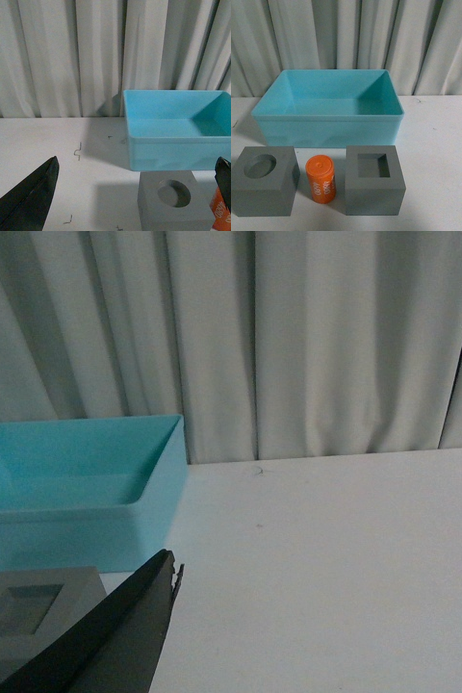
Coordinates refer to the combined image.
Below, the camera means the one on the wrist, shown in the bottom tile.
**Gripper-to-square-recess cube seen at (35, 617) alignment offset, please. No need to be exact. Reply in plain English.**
Go 22 centimeters left and 21 centimeters down.

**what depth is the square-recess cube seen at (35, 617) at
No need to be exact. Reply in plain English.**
Maybe 33 centimeters.

